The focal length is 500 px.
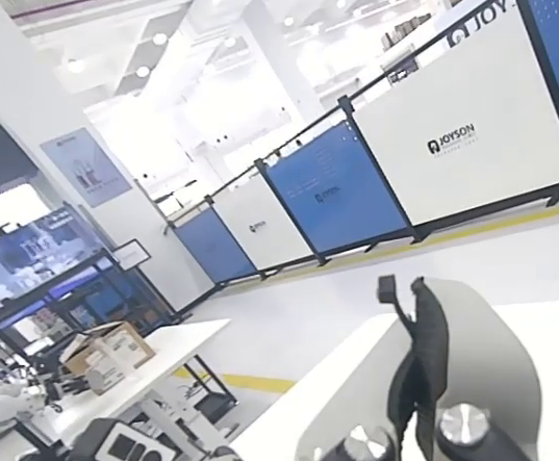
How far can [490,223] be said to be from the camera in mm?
2697

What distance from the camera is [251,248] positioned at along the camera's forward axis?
5.050 metres

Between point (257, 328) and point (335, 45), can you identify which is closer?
point (257, 328)

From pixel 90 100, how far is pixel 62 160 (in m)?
1.975

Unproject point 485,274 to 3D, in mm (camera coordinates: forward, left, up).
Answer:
(2164, -1030, -200)

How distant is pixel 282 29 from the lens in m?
6.932

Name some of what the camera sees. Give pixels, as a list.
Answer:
- zip tie (385, 286)

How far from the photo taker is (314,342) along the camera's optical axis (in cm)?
266.6

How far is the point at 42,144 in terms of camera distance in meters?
5.781

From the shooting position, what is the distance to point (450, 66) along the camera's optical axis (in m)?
2.603

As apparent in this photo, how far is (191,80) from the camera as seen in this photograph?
23.720ft

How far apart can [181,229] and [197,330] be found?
3970 mm

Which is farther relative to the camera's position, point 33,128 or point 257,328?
point 33,128

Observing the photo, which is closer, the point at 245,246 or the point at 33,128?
the point at 245,246

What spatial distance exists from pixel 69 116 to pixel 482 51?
4.644 metres

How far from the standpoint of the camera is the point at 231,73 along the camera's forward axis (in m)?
6.924

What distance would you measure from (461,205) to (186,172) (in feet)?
16.028

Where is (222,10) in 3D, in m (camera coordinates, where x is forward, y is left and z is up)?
(7.101, 0.529, 2.712)
